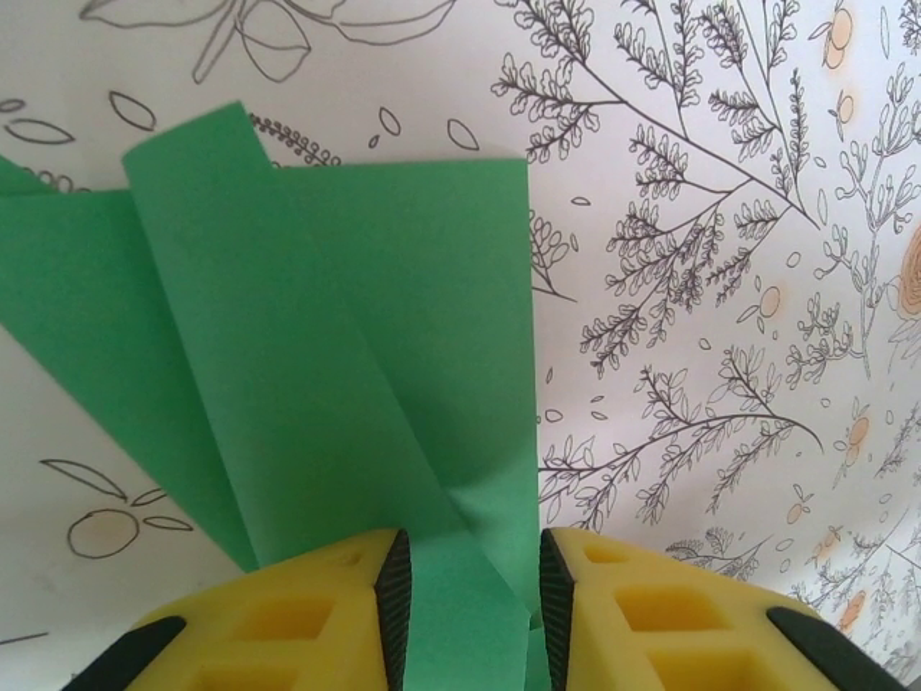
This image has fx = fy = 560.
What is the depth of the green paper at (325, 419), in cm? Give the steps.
Real span ≈ 2.9 cm
Edges: (227, 473), (388, 385)
Span in pixels = √((388 - 227)² + (473 - 385)²) = 183 px
Depth = focal length · real span / span in pixels = 560 · 2.9 / 183 = 8.9 cm
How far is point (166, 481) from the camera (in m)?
0.08
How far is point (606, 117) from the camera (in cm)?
10.8
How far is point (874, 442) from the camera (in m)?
0.22
